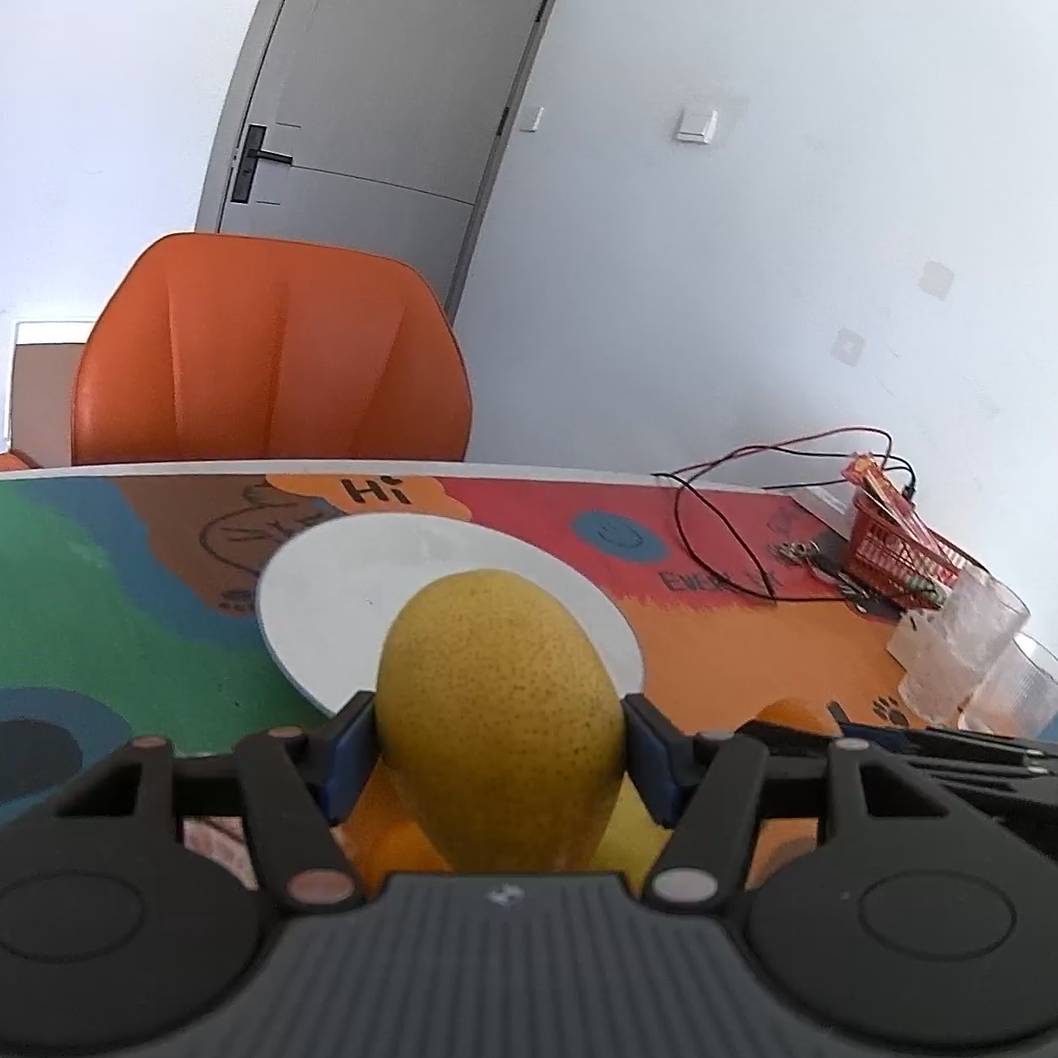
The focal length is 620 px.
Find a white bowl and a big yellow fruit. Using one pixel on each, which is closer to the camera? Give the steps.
White bowl: pixel (361, 602), depth ≈ 34.9 cm
Big yellow fruit: pixel (503, 711), depth ≈ 11.7 cm
Depths: 11.7 < 34.9
Answer: big yellow fruit
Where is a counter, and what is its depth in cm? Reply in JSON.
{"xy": [10, 602], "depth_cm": 26.5}
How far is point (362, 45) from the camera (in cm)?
130.0
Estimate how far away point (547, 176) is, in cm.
152.2
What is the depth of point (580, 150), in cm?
139.4
